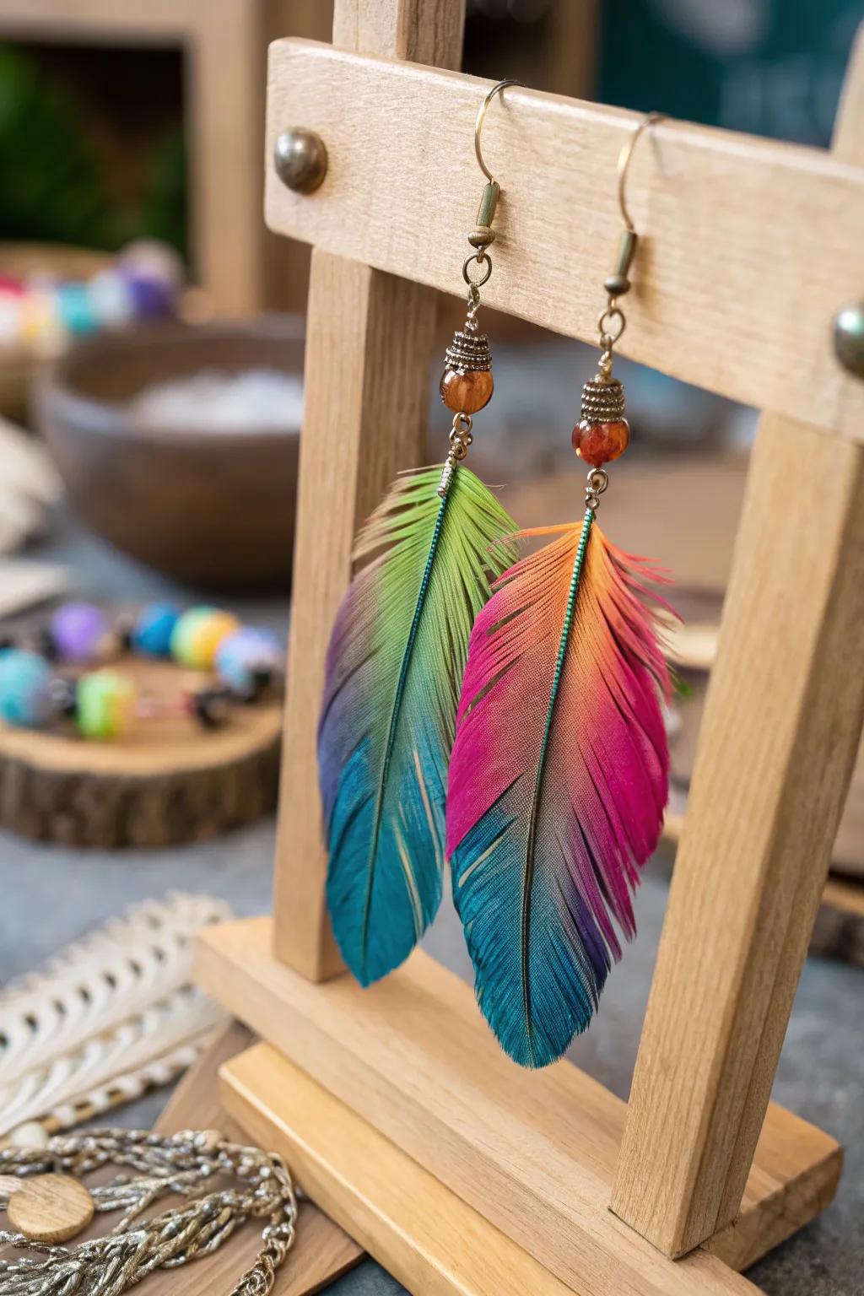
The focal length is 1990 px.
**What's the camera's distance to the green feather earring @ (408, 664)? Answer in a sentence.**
The camera is separated from the green feather earring @ (408, 664) by 0.242m.

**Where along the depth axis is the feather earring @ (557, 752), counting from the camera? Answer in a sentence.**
The distance from the camera to the feather earring @ (557, 752) comes out to 0.227m.

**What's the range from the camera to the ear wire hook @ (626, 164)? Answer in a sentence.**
From where the picture was taken, the ear wire hook @ (626, 164) is about 0.203m away.

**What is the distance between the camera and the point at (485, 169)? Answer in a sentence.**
The distance between the lens and the point at (485, 169) is 0.216m.

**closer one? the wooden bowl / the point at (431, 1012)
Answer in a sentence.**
Of the wooden bowl and the point at (431, 1012), the shallower in depth is the point at (431, 1012).

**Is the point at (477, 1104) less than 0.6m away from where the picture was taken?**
yep

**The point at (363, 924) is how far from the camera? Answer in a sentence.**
The depth of the point at (363, 924) is 0.256m.

